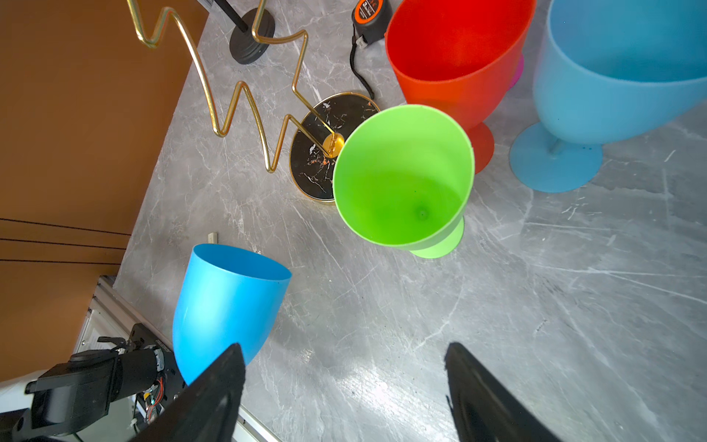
**Question:** Work out how much the end effector should move sideways and vertically to point at the tape measure at (369, 15). Use centimetres. Just the number. Count right and down as positive.
**Answer:** (+2.9, -16.8)

**Question:** How far does the hand need to go straight ahead to be even with the tape measure at (369, 15) in centimetres? Just the number.
**Answer:** 37.0

